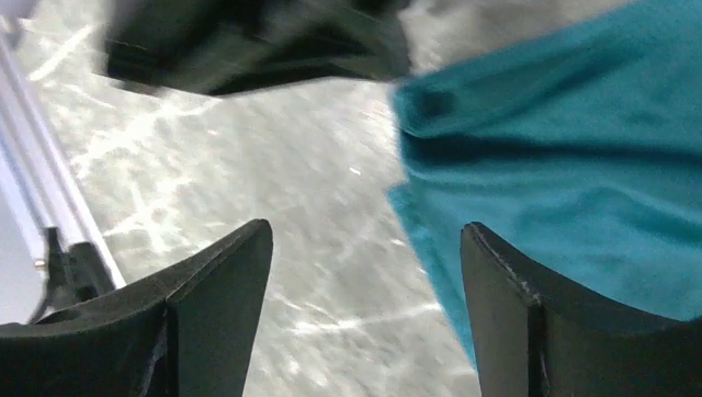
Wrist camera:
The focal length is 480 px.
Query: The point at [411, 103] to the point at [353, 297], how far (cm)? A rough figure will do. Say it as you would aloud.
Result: ten centimetres
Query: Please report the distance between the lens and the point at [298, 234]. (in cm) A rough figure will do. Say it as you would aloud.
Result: twenty-five centimetres
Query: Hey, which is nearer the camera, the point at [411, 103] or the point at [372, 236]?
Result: the point at [411, 103]
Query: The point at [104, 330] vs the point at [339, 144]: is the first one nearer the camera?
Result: yes
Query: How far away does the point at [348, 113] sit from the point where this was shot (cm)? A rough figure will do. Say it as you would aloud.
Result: twenty-two centimetres
